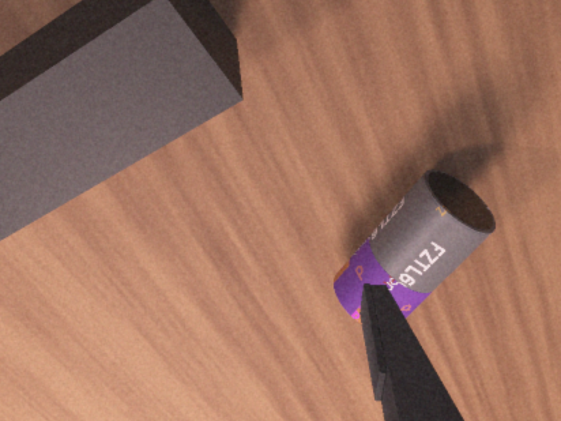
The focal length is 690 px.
L/R of the battery w.r.t. gripper ... right
the surface at 489,106 lateral displacement from the gripper axis ... 4in to the right
the block fingertip range ... 3in
axial distance tip to the surface at 489,106 ... 5in
end effector tip to the surface at 187,127 distance ... 3in
approach-axis distance from the gripper tips to the battery ... 4in
